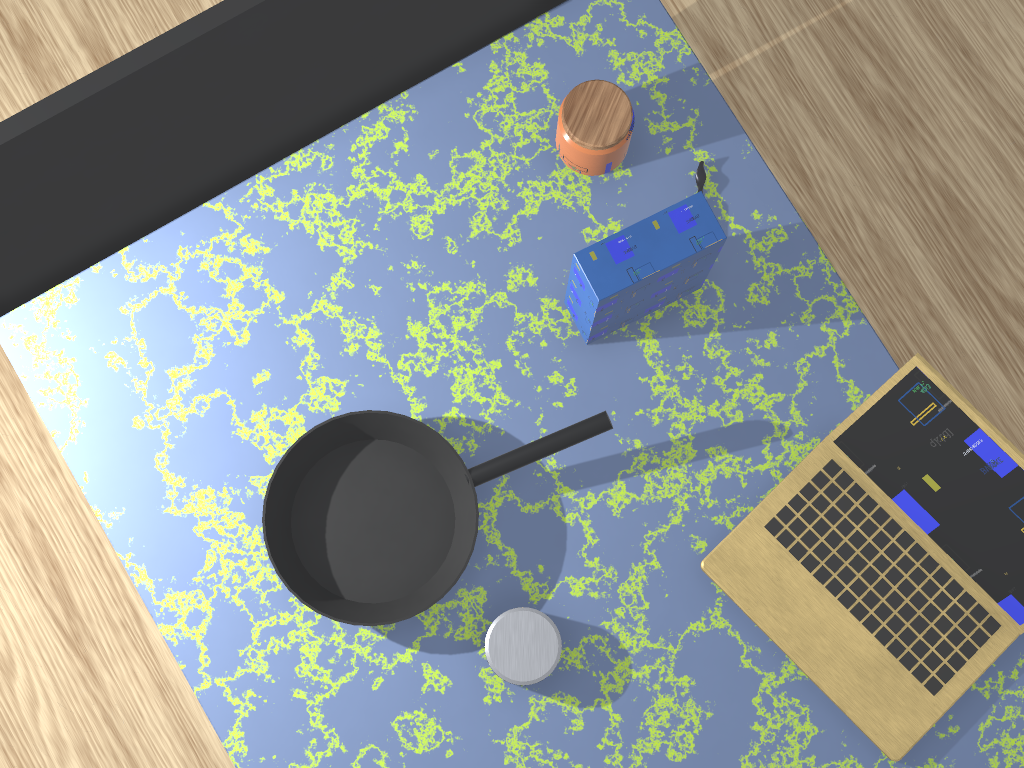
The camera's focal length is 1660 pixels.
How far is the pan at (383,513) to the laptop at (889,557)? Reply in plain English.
Measured point to point, the pan at (383,513) and the laptop at (889,557) are 57 cm apart.
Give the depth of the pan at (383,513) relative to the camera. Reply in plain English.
The estimated depth of the pan at (383,513) from the camera is 188 cm.
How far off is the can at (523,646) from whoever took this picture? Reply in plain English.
Along the camera's viewing axis, the can at (523,646) is 183 cm out.
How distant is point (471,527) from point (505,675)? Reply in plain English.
Taking depth into account, point (505,675) and point (471,527) are 17 cm apart.
